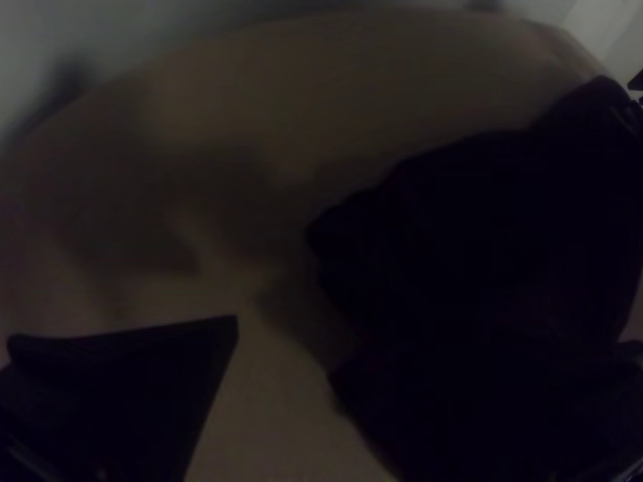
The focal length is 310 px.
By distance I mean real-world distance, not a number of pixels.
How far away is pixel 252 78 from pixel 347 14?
16.0cm

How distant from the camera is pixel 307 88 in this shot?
0.22 meters

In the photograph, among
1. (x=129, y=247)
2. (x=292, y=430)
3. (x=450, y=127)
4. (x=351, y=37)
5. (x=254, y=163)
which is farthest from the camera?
(x=351, y=37)

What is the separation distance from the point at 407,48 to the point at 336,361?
290 millimetres

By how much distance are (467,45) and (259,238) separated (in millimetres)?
333

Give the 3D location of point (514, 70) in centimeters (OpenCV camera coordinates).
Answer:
(23.3, -20.9, 27.8)

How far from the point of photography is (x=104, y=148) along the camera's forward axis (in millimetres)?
185

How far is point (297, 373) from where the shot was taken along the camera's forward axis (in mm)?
143

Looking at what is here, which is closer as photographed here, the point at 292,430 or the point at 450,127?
the point at 292,430

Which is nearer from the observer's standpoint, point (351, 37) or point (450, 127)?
point (450, 127)

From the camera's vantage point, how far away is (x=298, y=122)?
8.01 inches

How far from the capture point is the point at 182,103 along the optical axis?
0.20 m

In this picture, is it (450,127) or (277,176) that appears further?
(450,127)

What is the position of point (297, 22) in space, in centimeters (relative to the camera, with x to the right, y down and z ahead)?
(-2.5, -22.7, 26.1)

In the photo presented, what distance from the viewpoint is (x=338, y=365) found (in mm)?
146

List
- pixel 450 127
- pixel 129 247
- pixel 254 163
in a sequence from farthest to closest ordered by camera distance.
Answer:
pixel 450 127
pixel 254 163
pixel 129 247

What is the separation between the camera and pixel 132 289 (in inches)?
5.91

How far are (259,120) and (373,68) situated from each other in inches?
4.62

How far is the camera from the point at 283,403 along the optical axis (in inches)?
5.38

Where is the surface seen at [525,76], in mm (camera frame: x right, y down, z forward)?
(250, -205, 278)

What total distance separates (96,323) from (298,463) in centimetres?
13.6

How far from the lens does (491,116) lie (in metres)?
0.23

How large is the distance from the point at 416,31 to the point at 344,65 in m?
0.13
